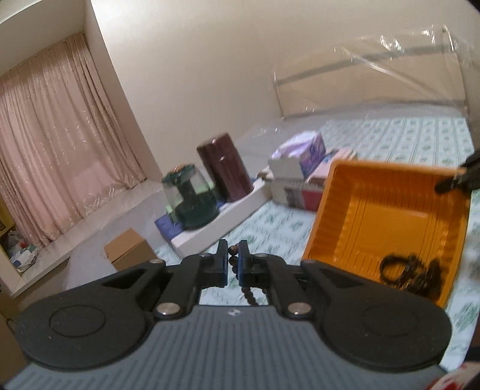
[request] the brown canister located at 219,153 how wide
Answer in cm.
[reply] 10.5
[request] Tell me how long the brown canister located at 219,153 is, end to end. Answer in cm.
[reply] 19.7
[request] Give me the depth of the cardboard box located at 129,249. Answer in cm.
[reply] 54.8
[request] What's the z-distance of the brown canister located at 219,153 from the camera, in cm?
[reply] 64.1
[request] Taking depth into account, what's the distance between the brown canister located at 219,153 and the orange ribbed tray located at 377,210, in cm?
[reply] 44.5
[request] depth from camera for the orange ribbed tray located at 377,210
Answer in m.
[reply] 0.363
